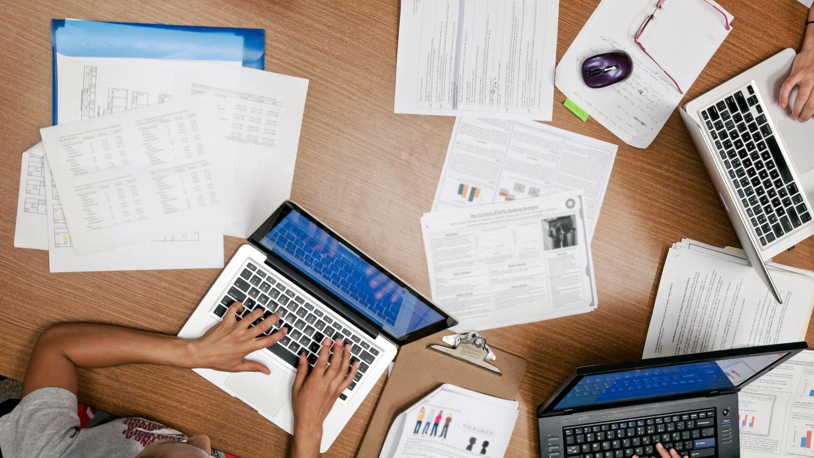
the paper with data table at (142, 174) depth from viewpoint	942 mm
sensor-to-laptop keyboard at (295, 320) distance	952 mm
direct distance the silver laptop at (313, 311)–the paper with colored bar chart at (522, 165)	424 mm
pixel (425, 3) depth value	954 mm
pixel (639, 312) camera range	991 mm
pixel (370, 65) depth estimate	952 mm
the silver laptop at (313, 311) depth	948 mm
